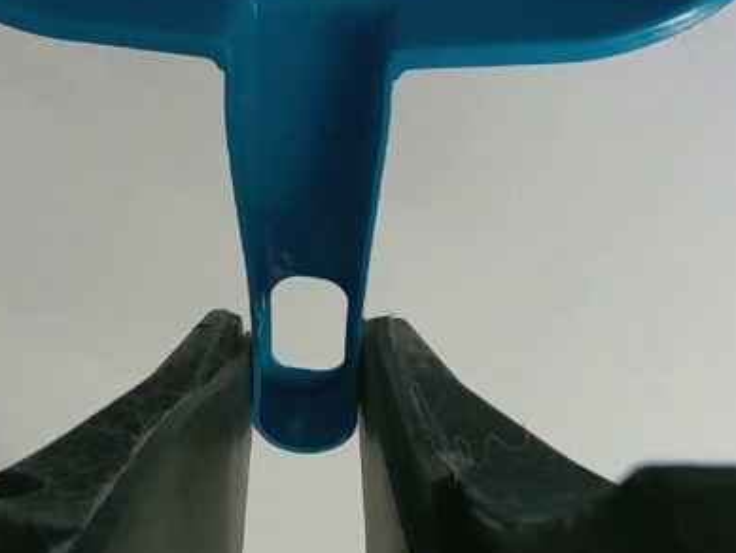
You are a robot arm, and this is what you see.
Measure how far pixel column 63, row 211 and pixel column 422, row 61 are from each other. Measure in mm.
approx. 205 millimeters
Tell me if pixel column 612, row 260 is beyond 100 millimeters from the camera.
yes
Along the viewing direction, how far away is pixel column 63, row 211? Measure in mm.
approx. 271 millimeters
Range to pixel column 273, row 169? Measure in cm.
approx. 11.2 centimeters
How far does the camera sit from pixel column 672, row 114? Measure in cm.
approx. 24.9 centimeters
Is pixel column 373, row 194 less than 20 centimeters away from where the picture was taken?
yes
